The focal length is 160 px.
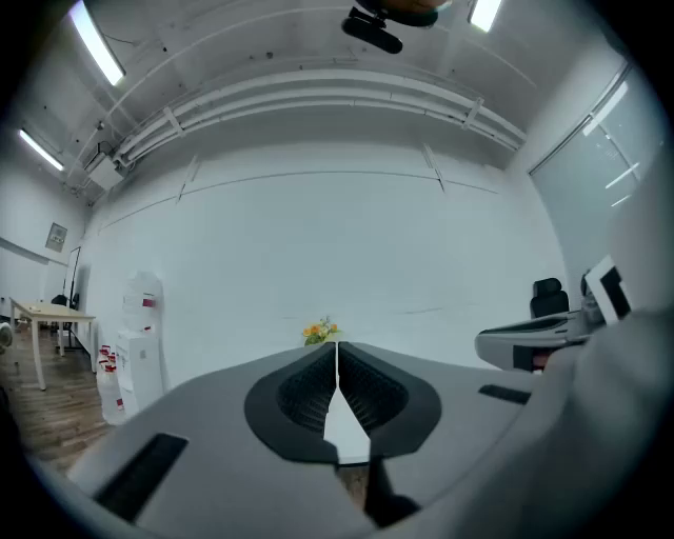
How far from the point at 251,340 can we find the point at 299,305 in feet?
1.199

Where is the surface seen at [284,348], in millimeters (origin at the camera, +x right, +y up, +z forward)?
(-293, -459, 818)

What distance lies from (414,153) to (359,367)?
1.789m

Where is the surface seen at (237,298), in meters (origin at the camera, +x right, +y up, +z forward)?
(-0.615, -0.189, 0.884)

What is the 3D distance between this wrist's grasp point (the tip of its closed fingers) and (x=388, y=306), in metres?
0.840

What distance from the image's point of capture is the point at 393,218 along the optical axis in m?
1.024

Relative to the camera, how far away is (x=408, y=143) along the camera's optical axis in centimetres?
127.3

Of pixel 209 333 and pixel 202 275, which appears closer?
pixel 209 333

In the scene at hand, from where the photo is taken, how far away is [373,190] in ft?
3.556

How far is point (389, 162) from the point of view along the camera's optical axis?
117.6 centimetres

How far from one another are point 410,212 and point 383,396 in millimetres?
1192

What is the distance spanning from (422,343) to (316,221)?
101.0cm

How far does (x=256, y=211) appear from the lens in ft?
3.402

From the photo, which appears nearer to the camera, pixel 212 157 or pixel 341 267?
pixel 341 267

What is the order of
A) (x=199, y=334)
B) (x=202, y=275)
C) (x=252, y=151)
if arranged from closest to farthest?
(x=199, y=334)
(x=202, y=275)
(x=252, y=151)

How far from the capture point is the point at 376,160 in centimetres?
117.7

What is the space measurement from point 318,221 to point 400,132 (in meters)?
1.442

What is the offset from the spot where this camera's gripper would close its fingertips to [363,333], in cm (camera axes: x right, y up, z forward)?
(14.4, -31.2, 73.4)

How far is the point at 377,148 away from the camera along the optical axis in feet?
4.019

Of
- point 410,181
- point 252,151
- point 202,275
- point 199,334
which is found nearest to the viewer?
point 199,334

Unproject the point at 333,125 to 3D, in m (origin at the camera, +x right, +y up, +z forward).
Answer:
(-0.035, 1.477, 1.320)

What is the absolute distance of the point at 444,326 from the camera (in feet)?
2.773

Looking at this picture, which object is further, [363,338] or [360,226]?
[360,226]

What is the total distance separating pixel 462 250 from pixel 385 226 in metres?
0.608

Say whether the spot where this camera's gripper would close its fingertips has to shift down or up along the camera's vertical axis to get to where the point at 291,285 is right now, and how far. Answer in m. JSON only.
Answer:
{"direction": "down", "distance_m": 0.051}

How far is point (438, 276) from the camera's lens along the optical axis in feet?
3.039

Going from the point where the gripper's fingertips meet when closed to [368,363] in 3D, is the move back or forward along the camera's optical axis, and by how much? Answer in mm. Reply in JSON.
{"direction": "back", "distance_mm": 33}
